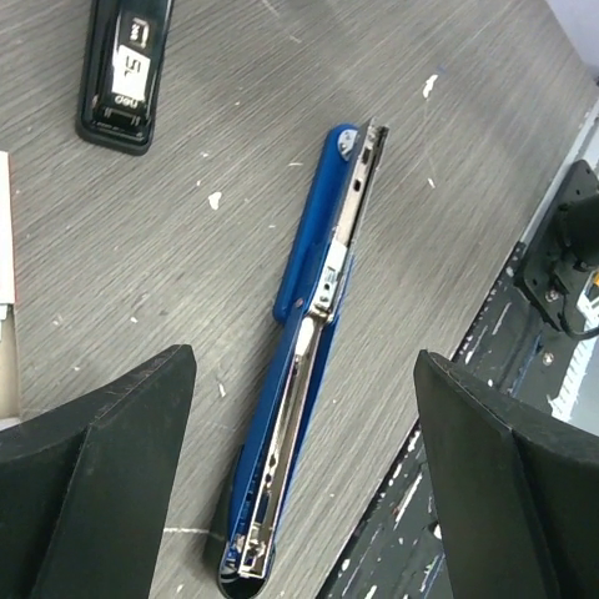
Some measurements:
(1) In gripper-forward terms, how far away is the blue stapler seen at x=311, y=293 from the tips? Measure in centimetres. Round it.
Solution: Close to 9 cm.
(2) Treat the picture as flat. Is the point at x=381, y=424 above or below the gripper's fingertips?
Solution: The point at x=381, y=424 appears below the gripper's fingertips in the picture.
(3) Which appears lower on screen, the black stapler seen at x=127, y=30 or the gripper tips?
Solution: In the image, the gripper tips appear lower than the black stapler seen at x=127, y=30.
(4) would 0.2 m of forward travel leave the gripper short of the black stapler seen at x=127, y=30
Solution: Nope
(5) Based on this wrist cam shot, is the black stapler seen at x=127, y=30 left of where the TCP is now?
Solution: Yep
